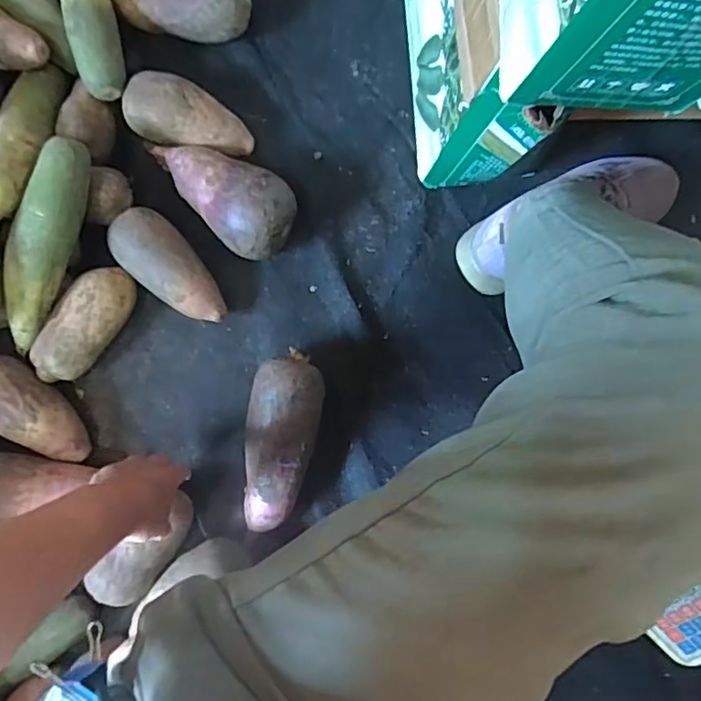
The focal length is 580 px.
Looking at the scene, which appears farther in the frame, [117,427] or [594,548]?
[117,427]

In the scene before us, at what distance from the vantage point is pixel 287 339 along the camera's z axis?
2.164 feet

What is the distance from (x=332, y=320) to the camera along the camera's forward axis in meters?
0.657

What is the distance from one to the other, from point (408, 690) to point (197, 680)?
10.2 centimetres

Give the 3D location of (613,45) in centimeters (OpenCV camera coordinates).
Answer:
(15.0, -17.4, 33.4)

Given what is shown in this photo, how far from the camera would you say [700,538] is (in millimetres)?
227

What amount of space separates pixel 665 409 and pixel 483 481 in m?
0.077

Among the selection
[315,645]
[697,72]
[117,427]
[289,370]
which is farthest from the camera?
[117,427]

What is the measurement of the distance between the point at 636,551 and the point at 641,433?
0.047m

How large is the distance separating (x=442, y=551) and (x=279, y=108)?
56.6 centimetres

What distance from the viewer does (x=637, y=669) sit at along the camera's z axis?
63.4 cm

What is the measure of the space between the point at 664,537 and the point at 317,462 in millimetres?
454

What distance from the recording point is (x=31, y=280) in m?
0.581

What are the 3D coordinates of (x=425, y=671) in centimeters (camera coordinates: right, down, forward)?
(3.3, 14.0, 25.4)

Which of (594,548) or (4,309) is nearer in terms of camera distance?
(594,548)

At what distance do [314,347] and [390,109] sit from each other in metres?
0.288

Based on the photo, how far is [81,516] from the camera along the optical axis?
0.386 metres

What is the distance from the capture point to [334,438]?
0.652 m

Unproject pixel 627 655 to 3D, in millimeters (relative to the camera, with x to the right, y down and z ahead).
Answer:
(302, 333, 635)

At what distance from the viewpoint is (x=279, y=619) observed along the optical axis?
281 mm

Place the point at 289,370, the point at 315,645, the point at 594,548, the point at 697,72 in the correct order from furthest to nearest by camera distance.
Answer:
the point at 289,370 > the point at 697,72 > the point at 315,645 > the point at 594,548

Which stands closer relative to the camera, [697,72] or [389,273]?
[697,72]

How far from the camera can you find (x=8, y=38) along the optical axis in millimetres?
593
